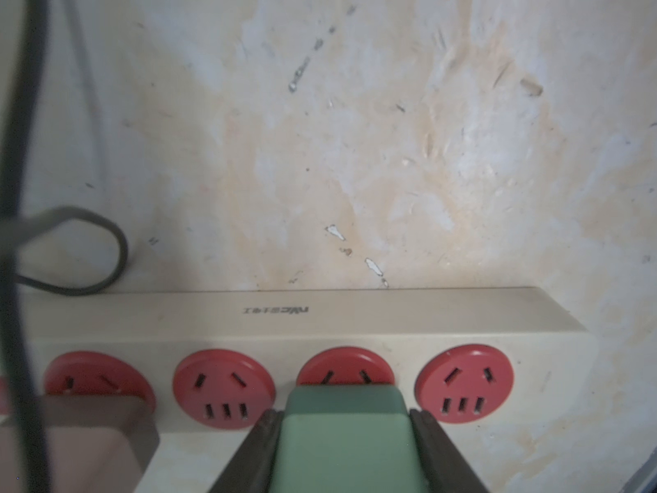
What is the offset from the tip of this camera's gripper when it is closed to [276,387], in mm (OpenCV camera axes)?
(-22, -7, 6)

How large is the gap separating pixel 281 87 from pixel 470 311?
99 millimetres

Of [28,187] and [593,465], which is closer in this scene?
[28,187]

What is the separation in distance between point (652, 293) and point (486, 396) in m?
0.10

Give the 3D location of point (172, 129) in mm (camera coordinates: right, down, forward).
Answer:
(-51, -36, 93)

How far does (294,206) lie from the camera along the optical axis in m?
0.10

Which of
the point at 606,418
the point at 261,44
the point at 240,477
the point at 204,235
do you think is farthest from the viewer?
the point at 606,418

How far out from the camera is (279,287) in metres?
0.12

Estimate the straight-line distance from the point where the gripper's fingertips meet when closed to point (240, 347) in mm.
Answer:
40

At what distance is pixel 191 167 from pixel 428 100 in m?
0.08

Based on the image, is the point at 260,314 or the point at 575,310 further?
the point at 575,310

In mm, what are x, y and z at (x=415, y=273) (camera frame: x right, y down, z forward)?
(37, 11, 114)

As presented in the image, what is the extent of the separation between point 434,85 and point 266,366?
0.10m

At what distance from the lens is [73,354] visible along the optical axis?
94 mm

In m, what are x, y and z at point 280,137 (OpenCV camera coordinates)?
(-0.016, -0.034, 0.095)

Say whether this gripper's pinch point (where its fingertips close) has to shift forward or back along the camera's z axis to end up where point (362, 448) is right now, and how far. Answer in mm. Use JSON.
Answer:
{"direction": "back", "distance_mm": 20}

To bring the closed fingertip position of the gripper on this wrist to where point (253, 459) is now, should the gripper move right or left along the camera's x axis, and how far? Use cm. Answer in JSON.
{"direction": "left", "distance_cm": 2.1}

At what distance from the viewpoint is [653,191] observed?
10.2 centimetres

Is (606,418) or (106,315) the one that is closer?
(106,315)

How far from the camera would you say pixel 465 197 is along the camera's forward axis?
0.337 feet

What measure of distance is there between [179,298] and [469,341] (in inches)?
4.34

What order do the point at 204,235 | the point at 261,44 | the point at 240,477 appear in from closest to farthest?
the point at 240,477, the point at 261,44, the point at 204,235

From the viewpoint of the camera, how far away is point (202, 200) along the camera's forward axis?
10.2cm

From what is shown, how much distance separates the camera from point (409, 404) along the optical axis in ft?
0.33

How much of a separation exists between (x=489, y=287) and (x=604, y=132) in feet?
0.21

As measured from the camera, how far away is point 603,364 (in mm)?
134

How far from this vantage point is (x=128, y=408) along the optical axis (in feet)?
0.30
